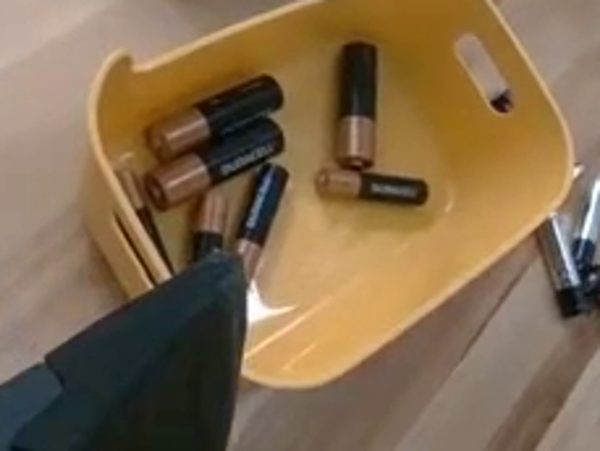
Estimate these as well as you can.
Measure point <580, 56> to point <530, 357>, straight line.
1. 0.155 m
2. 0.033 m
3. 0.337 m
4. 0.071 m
1.

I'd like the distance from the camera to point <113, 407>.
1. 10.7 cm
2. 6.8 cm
2.

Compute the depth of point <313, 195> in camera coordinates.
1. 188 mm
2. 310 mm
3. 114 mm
2.

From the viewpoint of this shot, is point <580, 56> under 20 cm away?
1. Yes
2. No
2.

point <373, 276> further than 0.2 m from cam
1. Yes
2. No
1.

